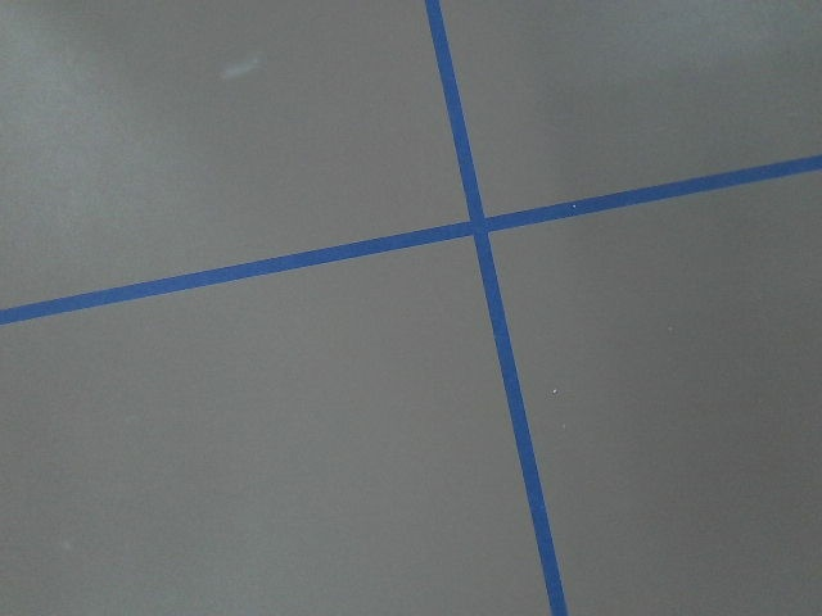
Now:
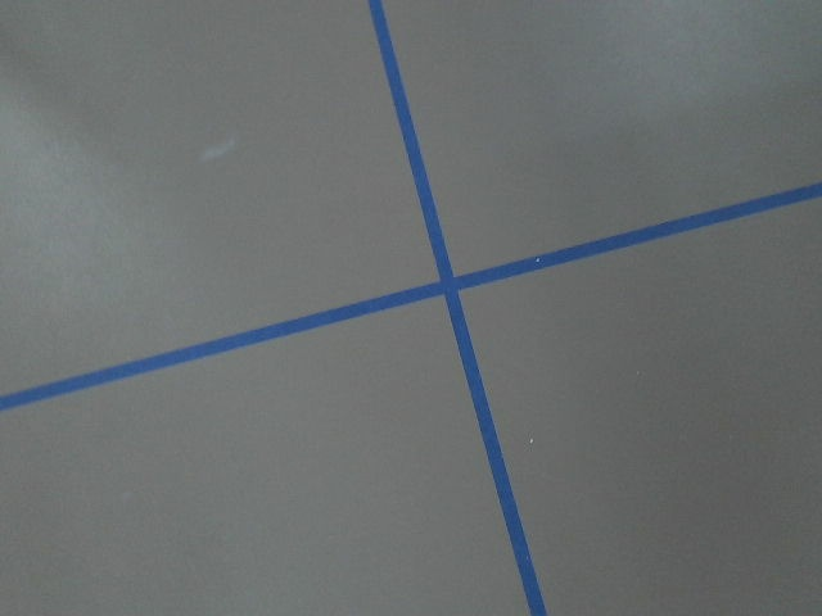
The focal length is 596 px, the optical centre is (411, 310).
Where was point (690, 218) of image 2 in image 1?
[734, 172]
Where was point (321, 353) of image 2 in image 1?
[341, 288]
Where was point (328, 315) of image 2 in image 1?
[350, 248]
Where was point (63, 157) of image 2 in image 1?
[75, 63]
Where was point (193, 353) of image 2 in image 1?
[206, 280]
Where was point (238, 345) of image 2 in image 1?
[253, 275]
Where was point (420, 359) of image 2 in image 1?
[444, 301]
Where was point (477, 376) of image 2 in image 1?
[502, 322]
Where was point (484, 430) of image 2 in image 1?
[506, 378]
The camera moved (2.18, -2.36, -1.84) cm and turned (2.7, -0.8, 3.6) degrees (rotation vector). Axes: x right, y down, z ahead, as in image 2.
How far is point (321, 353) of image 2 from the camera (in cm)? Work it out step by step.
Same point in image 1: (341, 288)
Lens distortion: small
Without the rotation = (341, 288) rotated by (-2.7, 0.8, -3.6) degrees = (349, 320)
Parallax in y = 320 − 353 = -33 px
Pixels from centre = 320 − 310 = 10 px
Depth = (focal length × move down − pixels from centre × move ahead) ÷ parallax = (596 × (-2.36) − 10 × (-1.84)) ÷ (-33) = (-1406.56 − (-18.4)) ÷ (-33) = -1388.16 ÷ (-33) = 42.1 cm
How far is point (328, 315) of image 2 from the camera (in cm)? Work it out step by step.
Same point in image 1: (350, 248)
Lens distortion: small
Without the rotation = (350, 248) rotated by (-2.7, 0.8, -3.6) degrees = (356, 280)
Parallax in y = 280 − 315 = -35 px
Pixels from centre = 280 − 310 = -30 px
Depth = (focal length × move down − pixels from centre × move ahead) ÷ parallax = (596 × (-2.36) − (-30) × (-1.84)) ÷ (-35) = (-1406.56 − 55.2) ÷ (-35) = -1461.76 ÷ (-35) = 41.8 cm
